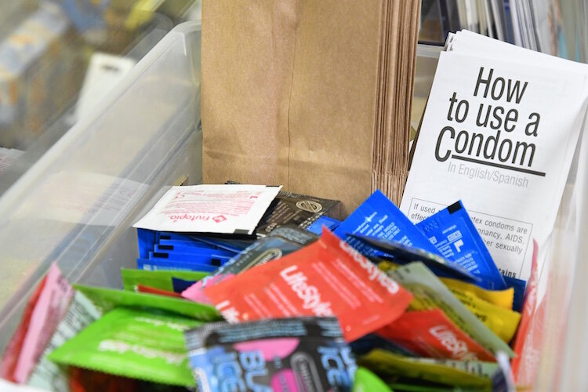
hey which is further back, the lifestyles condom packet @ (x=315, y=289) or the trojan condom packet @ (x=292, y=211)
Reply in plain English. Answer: Of the pair the lifestyles condom packet @ (x=315, y=289) and the trojan condom packet @ (x=292, y=211), the one farther out is the trojan condom packet.
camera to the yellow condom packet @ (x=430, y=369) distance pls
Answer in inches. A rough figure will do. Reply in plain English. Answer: From the viewpoint of this photo, the yellow condom packet @ (x=430, y=369) is 14 in away.
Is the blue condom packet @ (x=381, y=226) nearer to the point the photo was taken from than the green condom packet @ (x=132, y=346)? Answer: No
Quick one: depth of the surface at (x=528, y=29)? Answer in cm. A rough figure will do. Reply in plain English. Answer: The surface at (x=528, y=29) appears at a camera distance of 58 cm.
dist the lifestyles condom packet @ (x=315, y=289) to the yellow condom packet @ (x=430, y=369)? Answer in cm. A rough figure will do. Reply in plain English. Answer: The lifestyles condom packet @ (x=315, y=289) and the yellow condom packet @ (x=430, y=369) sit about 5 cm from each other.
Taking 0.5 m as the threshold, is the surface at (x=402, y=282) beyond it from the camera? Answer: No
